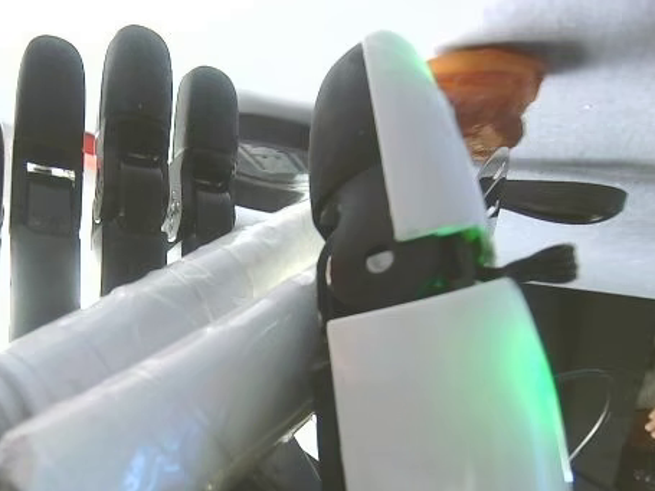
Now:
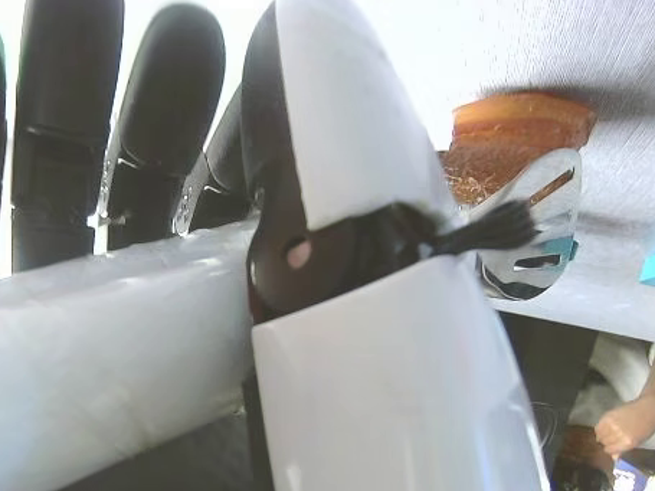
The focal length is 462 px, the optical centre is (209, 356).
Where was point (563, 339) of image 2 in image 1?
[624, 318]
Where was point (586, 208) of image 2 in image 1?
[632, 154]
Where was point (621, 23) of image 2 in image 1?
out of view
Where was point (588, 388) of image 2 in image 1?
out of view
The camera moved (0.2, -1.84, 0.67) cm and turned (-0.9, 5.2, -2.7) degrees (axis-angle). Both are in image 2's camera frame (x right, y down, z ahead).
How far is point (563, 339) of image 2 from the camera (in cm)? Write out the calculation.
In image 1: (624, 318)
Lens distortion: too large to triangulate
Depth ≈ 97.7 cm
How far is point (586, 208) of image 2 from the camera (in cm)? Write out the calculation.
In image 1: (632, 154)
Lens distortion: too large to triangulate
Depth ≈ 22.3 cm
